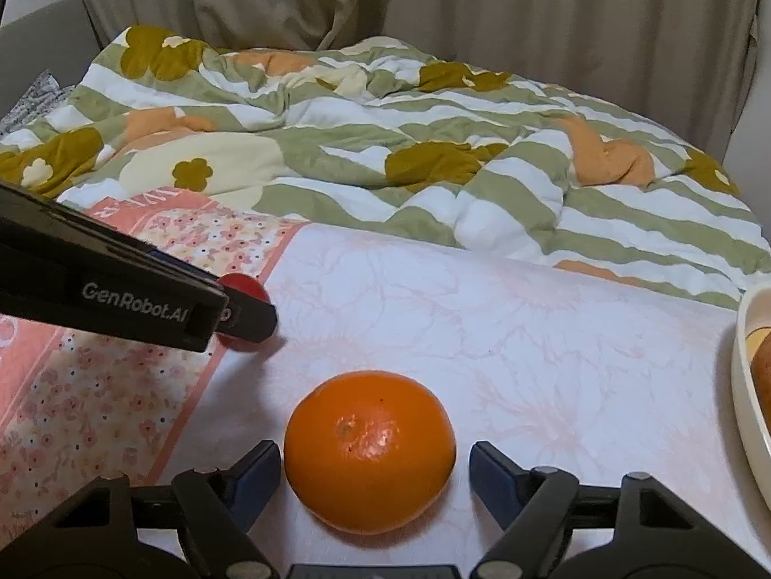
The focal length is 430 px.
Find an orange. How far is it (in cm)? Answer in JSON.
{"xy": [371, 440], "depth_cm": 11.4}
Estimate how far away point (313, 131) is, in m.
0.668
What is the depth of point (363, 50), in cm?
94.2
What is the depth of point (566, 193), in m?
0.609
